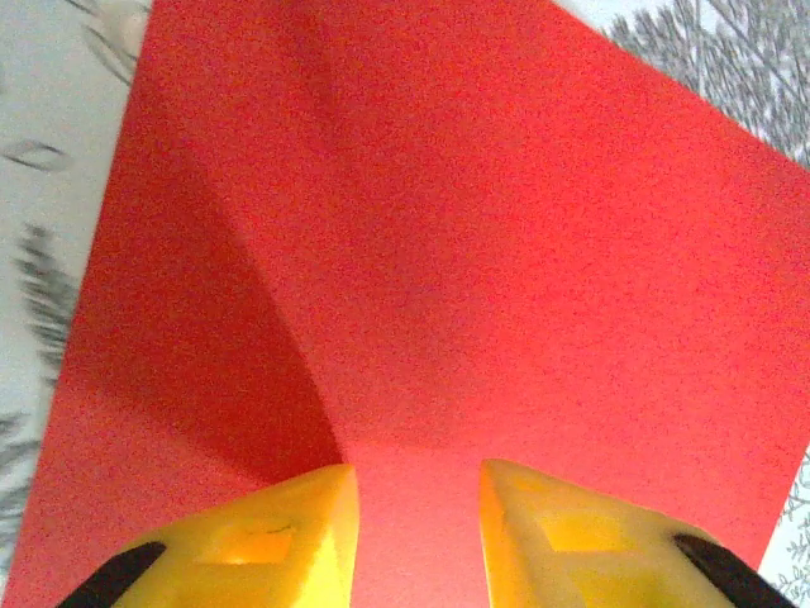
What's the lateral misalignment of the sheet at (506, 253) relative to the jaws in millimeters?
17mm to the right
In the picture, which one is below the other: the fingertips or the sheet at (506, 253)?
the fingertips
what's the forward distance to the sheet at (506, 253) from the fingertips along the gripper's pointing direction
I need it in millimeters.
21mm
